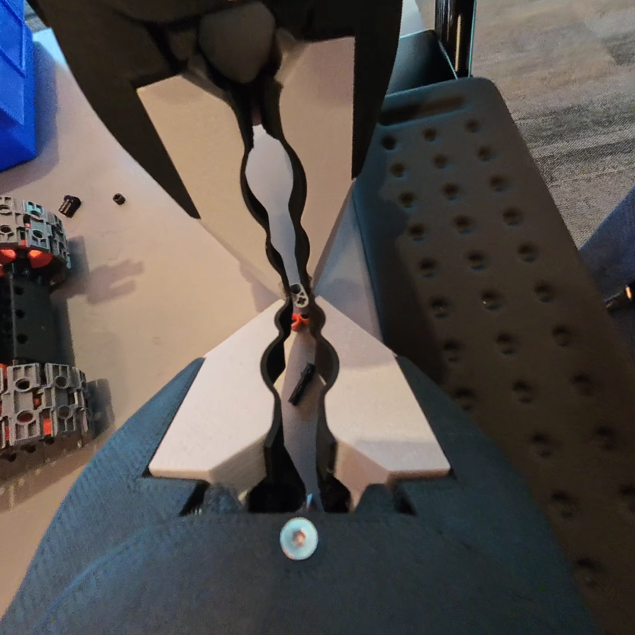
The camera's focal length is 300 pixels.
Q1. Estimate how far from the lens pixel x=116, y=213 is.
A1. approx. 0.221 m

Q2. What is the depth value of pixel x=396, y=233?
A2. approx. 0.167 m

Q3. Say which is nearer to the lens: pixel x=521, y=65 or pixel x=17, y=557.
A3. pixel x=17, y=557

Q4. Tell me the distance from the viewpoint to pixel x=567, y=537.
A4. approx. 0.113 m

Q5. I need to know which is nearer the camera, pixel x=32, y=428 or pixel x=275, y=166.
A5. pixel x=32, y=428

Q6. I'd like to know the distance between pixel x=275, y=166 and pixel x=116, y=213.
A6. approx. 0.125 m

